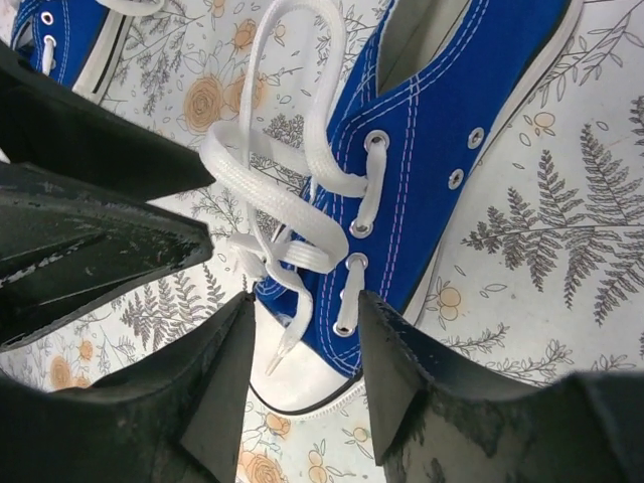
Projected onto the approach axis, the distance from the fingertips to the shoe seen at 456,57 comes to 7 cm.
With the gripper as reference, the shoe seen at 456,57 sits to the right.
